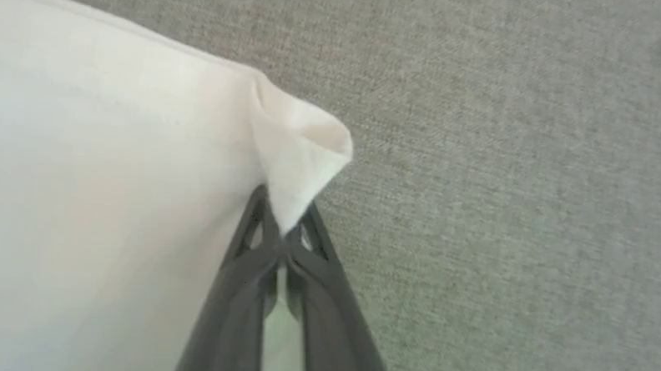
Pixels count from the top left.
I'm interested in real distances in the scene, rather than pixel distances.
Point [445, 273] to point [363, 255], how far? Tell me briefly.
I get 2.1 cm.
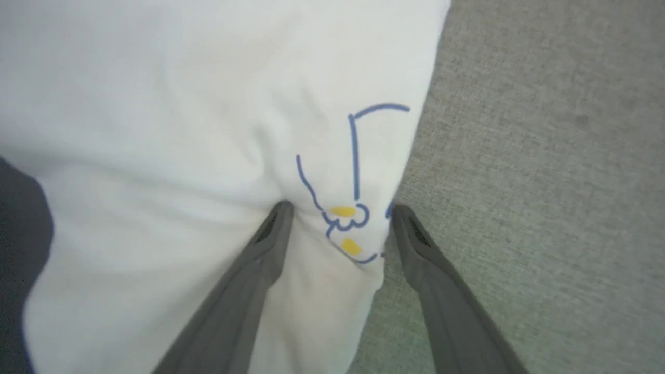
Point [496, 134] to point [520, 28], how far? Tell me briefly.
I get 3.5 cm.
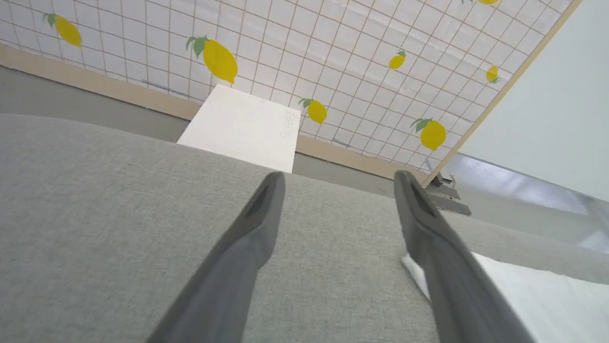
Point [382, 167] to point [99, 282], how far? Tell me briefly.
I get 79.7 cm.
